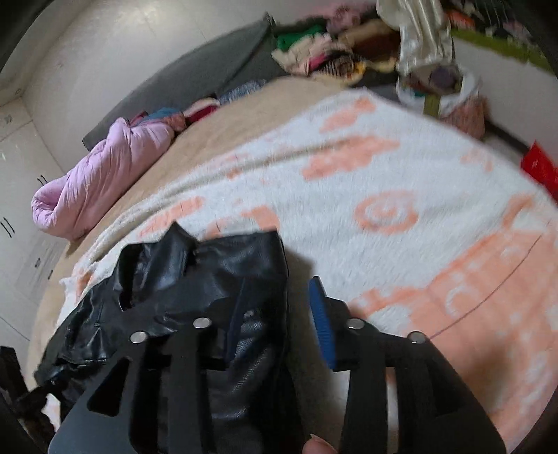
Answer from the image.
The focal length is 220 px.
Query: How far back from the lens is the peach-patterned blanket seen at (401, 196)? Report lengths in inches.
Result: 7
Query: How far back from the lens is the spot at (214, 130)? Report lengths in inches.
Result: 31
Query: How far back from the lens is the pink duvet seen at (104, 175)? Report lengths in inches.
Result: 28
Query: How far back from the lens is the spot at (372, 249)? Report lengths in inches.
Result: 7
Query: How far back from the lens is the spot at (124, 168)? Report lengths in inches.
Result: 31
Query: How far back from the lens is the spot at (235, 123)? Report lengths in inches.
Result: 28
